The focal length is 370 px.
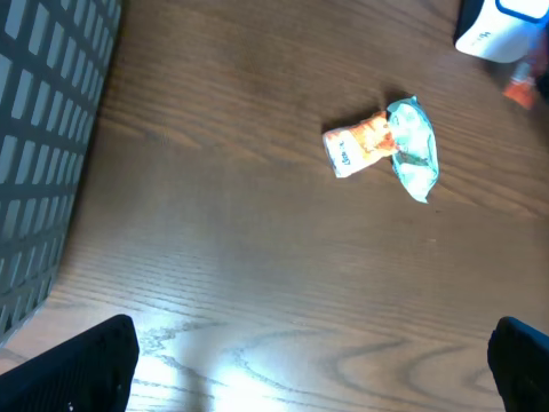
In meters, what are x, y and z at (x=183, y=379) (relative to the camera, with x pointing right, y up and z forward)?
(-0.097, -0.188, 0.411)

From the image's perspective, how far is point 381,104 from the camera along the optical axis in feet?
1.42

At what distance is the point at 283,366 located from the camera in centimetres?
42.4

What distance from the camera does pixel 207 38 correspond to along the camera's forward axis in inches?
16.03

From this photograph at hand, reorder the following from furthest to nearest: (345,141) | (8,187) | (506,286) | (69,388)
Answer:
(506,286), (345,141), (8,187), (69,388)

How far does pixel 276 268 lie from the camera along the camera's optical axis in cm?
42.1

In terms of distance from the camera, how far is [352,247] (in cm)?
43.1

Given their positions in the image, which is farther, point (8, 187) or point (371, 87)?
point (371, 87)

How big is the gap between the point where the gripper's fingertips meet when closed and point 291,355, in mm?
357

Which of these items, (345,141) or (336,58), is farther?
(336,58)

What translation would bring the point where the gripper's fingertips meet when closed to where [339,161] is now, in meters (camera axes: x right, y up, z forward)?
(0.062, 0.081, 0.301)

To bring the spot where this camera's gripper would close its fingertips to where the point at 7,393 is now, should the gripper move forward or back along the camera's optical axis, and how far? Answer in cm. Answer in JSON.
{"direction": "back", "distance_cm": 3.1}

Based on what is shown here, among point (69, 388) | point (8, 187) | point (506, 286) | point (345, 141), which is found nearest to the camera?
point (69, 388)

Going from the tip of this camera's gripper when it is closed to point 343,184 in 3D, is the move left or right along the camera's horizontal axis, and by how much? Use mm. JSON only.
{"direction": "right", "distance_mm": 73}

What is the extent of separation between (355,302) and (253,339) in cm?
12.4

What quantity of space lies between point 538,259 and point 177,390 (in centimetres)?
47.7

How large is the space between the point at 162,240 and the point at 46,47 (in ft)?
0.73

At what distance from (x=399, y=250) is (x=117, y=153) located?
1.092 ft

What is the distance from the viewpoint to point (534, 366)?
2.87 inches

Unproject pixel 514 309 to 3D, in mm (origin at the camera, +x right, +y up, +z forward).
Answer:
(316, -137, 459)

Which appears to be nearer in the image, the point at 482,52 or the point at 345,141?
the point at 345,141

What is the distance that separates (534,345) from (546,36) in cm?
40.3

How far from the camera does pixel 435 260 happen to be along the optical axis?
44.4 centimetres

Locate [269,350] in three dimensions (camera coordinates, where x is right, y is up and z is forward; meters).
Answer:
(-0.005, -0.164, 0.421)

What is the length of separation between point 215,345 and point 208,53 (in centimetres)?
31.7

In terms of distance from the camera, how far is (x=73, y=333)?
39.8cm

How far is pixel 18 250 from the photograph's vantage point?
0.845 ft
